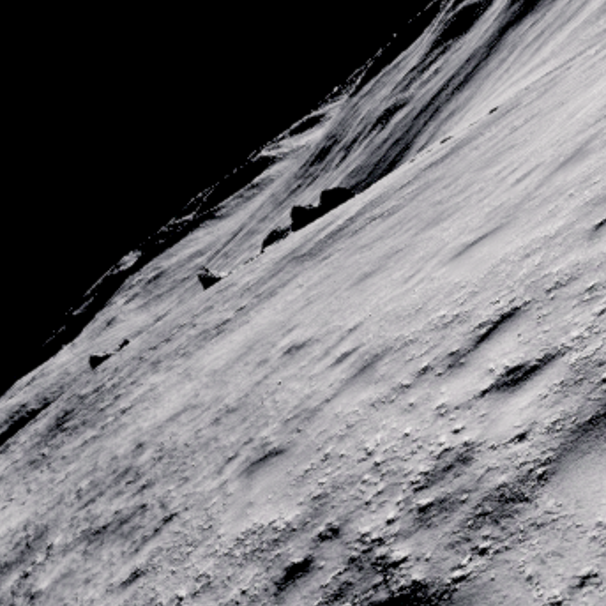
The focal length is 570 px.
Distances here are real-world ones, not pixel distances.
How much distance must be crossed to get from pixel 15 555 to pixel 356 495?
15.1 metres

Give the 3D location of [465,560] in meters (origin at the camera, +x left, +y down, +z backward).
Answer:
(-0.89, 1.42, -3.00)

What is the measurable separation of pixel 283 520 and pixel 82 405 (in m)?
37.2

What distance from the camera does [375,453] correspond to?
16.1ft

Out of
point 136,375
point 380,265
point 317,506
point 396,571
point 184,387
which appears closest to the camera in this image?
point 396,571

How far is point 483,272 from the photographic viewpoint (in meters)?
6.60

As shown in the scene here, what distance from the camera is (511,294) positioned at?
18.0 ft

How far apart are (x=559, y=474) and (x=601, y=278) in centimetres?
207

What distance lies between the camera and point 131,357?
4004 cm

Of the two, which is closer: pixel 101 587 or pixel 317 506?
pixel 317 506

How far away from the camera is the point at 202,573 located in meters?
5.66

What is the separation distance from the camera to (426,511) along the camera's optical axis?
3674 mm

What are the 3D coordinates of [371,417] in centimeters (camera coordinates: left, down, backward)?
(-69, 116, -558)

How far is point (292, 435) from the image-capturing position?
703 cm

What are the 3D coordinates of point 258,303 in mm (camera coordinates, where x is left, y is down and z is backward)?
(1642, 68, -21332)

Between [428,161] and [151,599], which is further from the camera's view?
[428,161]

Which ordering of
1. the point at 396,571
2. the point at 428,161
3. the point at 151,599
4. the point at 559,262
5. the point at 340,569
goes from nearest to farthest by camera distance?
the point at 396,571 < the point at 340,569 < the point at 559,262 < the point at 151,599 < the point at 428,161

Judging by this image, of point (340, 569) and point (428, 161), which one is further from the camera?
point (428, 161)

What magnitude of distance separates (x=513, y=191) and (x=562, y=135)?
1443 mm

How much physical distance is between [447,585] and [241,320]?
18.1m

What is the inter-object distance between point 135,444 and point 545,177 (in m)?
12.7

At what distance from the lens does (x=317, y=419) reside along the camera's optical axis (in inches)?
268

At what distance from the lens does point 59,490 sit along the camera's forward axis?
19343 mm
